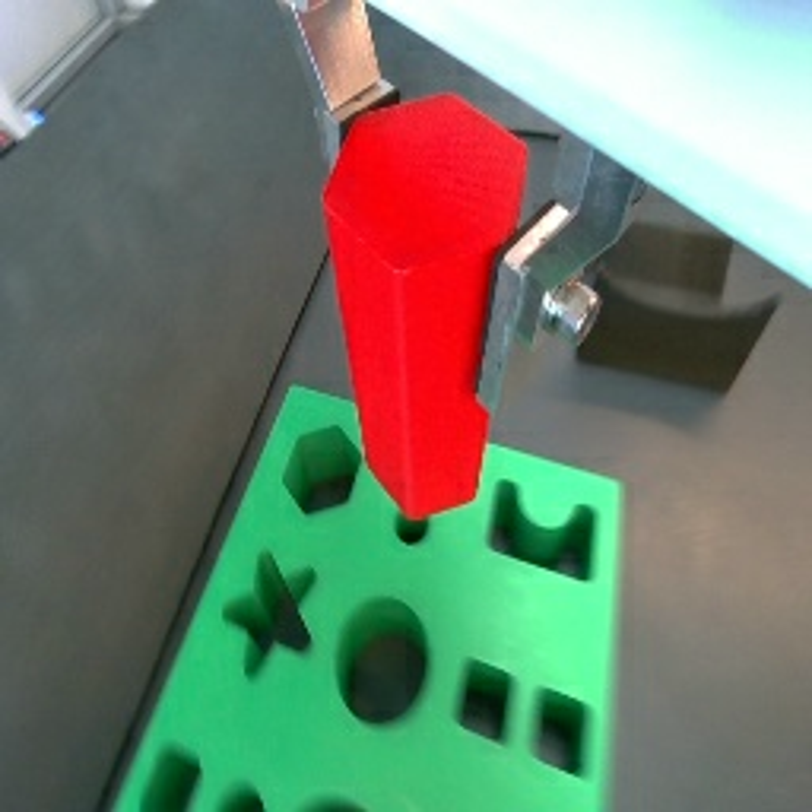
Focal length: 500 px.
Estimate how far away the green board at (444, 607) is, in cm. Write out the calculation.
True size ≈ 23.4 cm
Opposite edges: (200, 600), (616, 612)
Size in pixels = sqrt((616 - 200)^2 + (612 - 600)^2) = 416 px
Depth = focal length * true size / size in pixels = 500 * 23.4 / 416 = 28.1 cm
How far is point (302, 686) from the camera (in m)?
0.26
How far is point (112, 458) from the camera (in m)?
0.32
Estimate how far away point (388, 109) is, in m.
0.13
